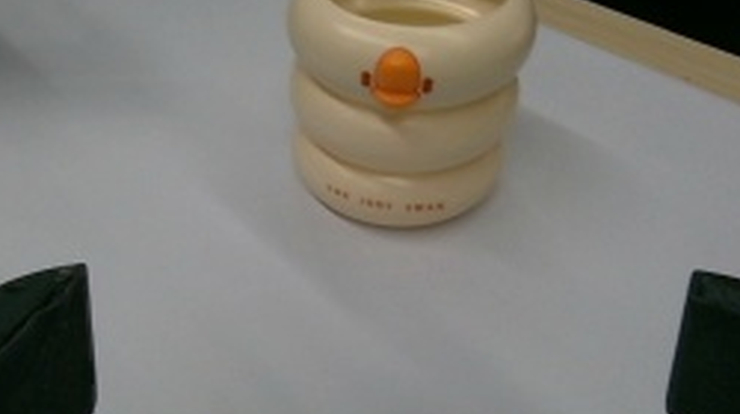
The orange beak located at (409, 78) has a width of 1.8 centimeters.
